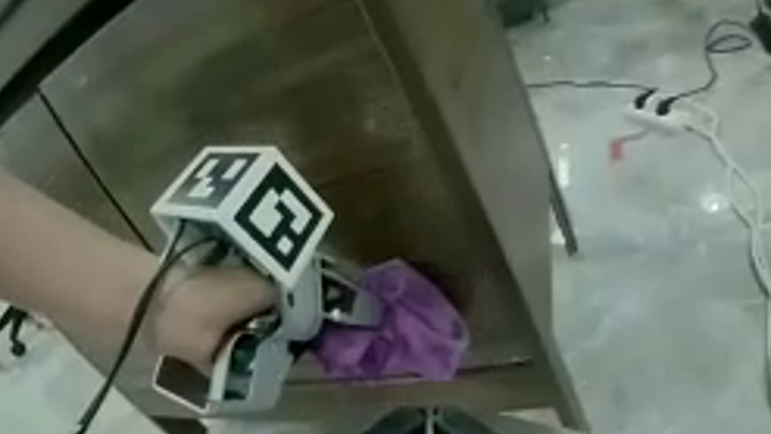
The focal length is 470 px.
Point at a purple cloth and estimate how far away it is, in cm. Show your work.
Position in the image: (419, 332)
Endpoints: (390, 263), (390, 376)
Apparent size = 376 - 263 = 113 px
True size: about 10.0 cm
Distance = focal length * true size / apparent size = 470 * 10.0 / 113 = 41.6 cm
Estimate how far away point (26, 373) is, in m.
1.497
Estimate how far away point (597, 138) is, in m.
1.196
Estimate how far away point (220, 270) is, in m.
0.283
